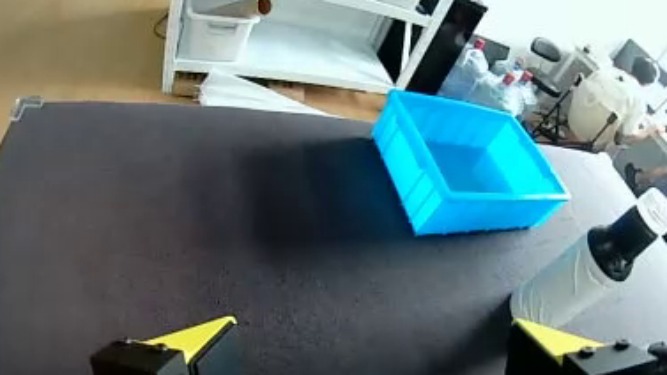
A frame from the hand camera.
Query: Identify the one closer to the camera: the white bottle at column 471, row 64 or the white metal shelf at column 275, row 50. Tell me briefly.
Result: The white metal shelf is the nearer one.
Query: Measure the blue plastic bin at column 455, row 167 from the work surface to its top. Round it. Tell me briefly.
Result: It's 7 cm tall.
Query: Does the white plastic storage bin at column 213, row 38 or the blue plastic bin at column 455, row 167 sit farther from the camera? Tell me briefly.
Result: Probably the white plastic storage bin.
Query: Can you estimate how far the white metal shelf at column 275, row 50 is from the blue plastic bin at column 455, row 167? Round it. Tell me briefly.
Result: Estimated: 131 cm.
